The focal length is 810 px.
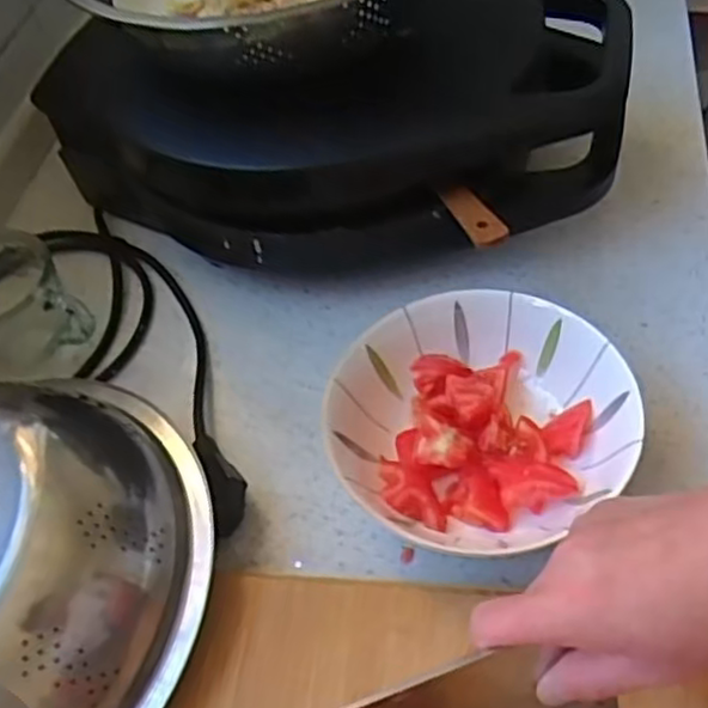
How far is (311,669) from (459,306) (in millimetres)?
233

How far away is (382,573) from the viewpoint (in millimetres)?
465

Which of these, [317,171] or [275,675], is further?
[317,171]

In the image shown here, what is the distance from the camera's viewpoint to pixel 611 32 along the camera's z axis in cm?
61.7

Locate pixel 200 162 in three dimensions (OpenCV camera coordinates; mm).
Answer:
(-98, -123, 523)

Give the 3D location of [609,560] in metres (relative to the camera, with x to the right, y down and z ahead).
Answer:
(0.100, 0.081, 0.310)

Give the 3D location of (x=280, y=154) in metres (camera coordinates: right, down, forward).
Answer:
(-0.046, -0.127, 0.517)

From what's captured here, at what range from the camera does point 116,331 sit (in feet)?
1.973

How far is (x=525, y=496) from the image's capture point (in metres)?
0.454

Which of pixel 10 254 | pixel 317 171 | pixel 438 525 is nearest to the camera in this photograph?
pixel 438 525

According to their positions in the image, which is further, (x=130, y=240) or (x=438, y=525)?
(x=130, y=240)

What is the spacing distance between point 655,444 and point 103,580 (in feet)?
1.102

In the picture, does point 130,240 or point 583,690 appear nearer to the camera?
point 583,690

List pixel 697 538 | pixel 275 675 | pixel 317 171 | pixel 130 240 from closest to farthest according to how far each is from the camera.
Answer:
1. pixel 697 538
2. pixel 275 675
3. pixel 317 171
4. pixel 130 240

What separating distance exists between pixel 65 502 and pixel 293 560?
0.140m

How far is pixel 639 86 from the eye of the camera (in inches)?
29.34

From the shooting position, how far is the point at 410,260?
58.8cm

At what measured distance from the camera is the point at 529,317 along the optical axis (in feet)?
1.686

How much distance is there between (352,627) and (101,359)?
0.281 m

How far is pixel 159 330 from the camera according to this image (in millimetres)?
605

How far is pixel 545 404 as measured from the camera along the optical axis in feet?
1.675

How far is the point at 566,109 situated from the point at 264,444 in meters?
0.291

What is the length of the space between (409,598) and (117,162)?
381mm
